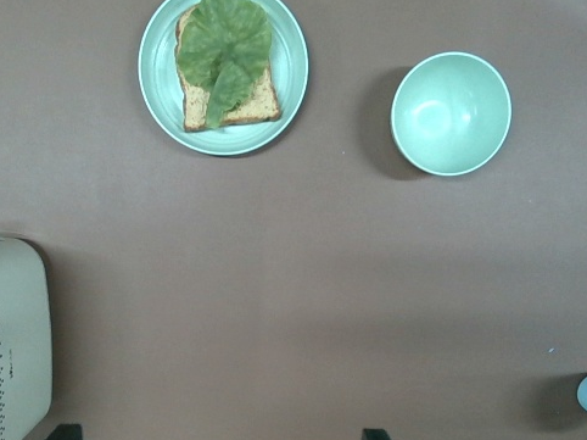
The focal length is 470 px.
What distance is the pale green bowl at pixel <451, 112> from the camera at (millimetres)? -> 567 mm.
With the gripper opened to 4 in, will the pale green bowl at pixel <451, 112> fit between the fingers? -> Nope.
